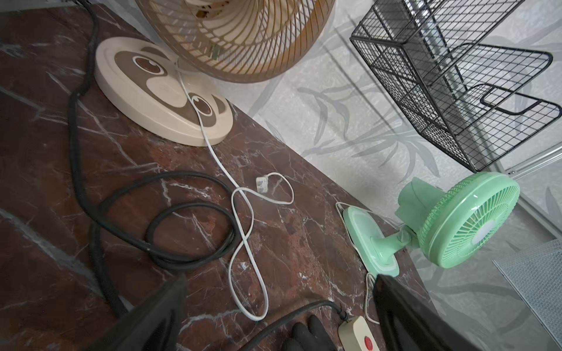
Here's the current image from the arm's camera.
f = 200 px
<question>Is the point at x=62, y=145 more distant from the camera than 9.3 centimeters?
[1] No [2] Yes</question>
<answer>2</answer>
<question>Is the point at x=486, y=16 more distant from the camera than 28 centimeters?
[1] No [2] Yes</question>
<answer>2</answer>
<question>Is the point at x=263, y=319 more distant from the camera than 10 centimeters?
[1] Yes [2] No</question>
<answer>1</answer>
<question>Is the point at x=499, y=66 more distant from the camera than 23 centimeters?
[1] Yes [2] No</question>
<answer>1</answer>
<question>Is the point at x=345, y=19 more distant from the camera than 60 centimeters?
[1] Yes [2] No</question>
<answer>2</answer>
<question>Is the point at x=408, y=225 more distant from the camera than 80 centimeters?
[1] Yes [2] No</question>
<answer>2</answer>
